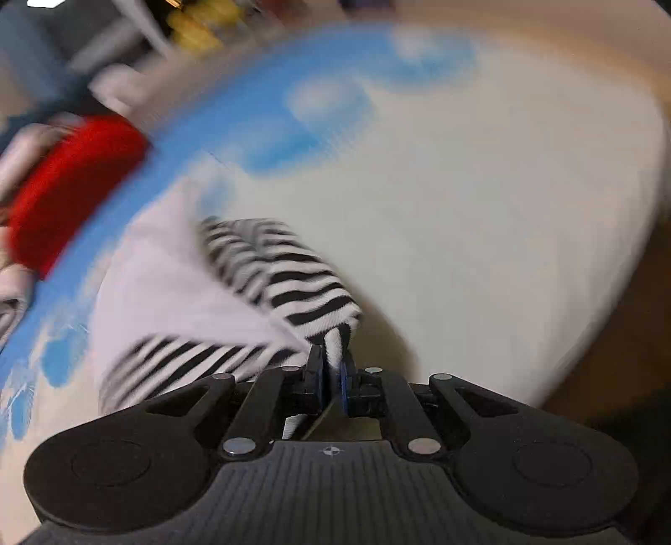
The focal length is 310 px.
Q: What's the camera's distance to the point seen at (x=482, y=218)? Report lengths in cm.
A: 30.1
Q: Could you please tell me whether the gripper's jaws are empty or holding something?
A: The jaws are closed on a piece of striped fabric.
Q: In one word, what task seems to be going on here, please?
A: Folding
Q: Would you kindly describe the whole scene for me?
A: A black two-fingered gripper is holding a white cloth item with black-and-white stripes over a pale surface with blue patches. A red item and some other fabrics sit at the left, and the background is blurred.
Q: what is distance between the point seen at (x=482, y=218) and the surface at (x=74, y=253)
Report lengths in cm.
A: 110.8
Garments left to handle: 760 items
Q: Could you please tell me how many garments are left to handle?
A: 760 items
